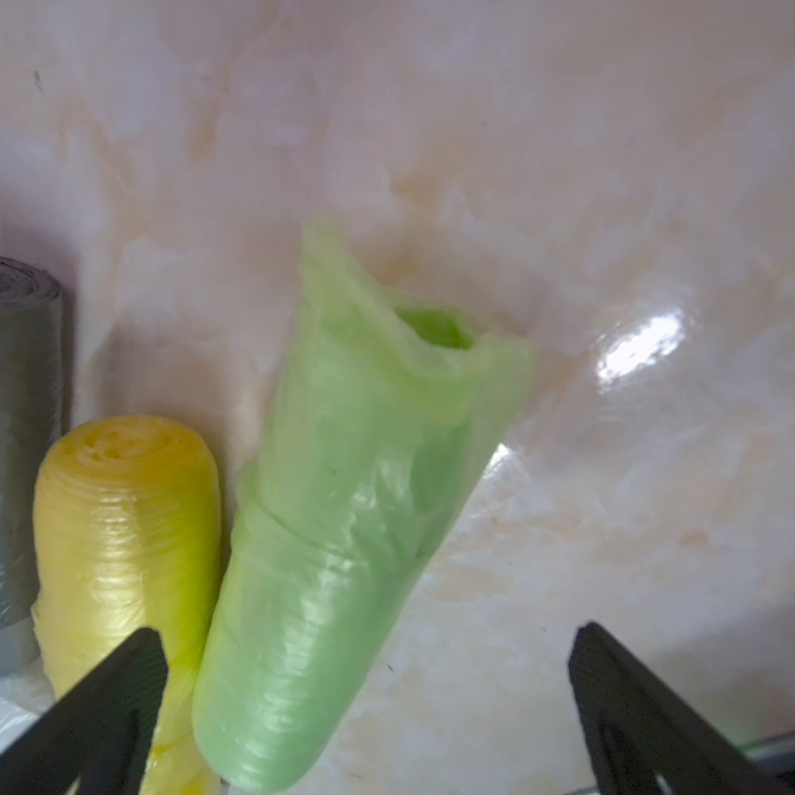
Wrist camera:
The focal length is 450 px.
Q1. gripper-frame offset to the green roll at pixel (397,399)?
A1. Relative to the gripper's fingertips, the green roll at pixel (397,399) is positioned 0.6 centimetres right, 5.3 centimetres up and 0.7 centimetres forward.

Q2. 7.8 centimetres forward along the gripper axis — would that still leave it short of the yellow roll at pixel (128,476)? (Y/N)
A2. N.

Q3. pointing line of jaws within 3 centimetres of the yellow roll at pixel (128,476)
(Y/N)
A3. N.

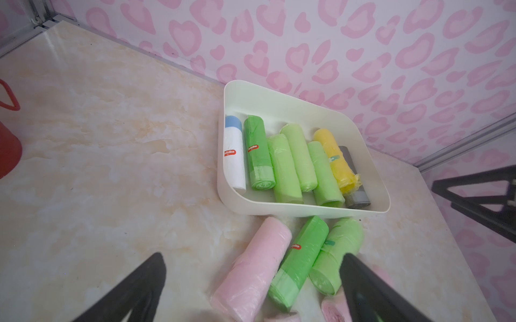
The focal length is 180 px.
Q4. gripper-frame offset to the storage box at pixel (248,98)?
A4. Relative to the gripper's fingertips, the storage box is positioned 0.9 centimetres left, 1.9 centimetres up and 36.5 centimetres forward.

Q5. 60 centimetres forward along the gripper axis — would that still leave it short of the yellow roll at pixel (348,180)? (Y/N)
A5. N.

